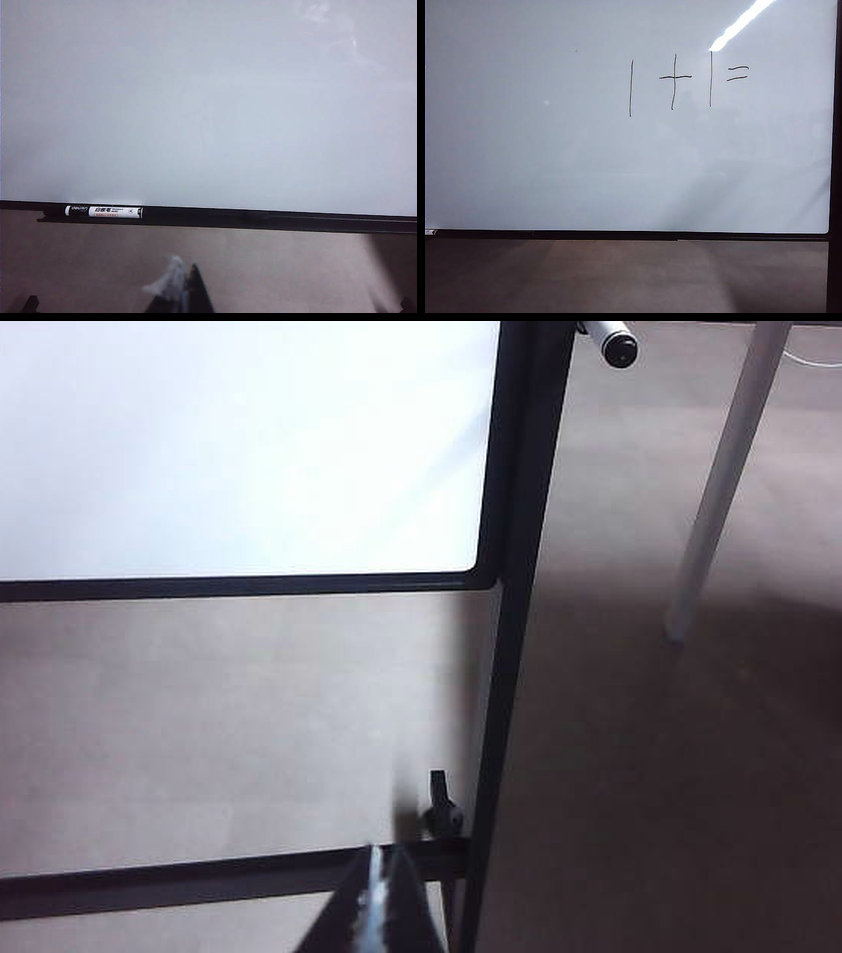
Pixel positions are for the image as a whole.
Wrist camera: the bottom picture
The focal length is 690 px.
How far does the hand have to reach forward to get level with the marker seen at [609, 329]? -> 28.8 cm
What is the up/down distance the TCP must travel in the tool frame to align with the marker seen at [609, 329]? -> 1.2 cm up
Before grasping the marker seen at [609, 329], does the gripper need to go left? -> no
